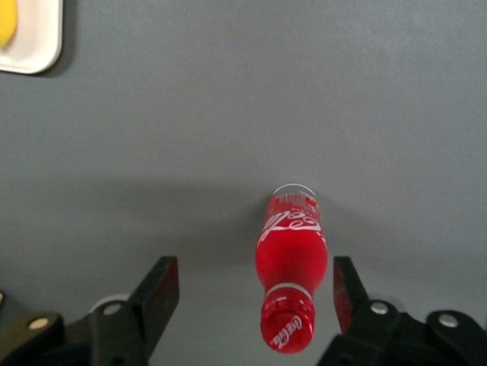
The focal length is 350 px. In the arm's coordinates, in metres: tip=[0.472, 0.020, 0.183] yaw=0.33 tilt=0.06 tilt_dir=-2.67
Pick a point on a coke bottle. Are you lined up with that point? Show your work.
Coke bottle: pixel (290, 268)
Spot straight below the gripper: (276, 177)
Offset right in the picture ≈ 0.016 m
Offset up in the picture ≈ -0.021 m
Picture right, in the arm's axes = (cos(yaw), sin(yaw)) = (cos(0.33), sin(0.33)) = (0.946, 0.324)
Picture up, in the arm's axes = (-sin(yaw), cos(yaw)) = (-0.324, 0.946)
Move = offset right · picture right + offset up · picture up = 0.016 · (0.946, 0.324) + (-0.021) · (-0.324, 0.946) = (0.022, -0.015) m
New position = tip + move = (0.472, 0.020) + (0.022, -0.015) = (0.494, 0.005) m
Distance to move = √(0.022² + (-0.015)²) = 0.027 m
Lined up (within 0.02 m)? 0.027 ≥ 0.02, so no
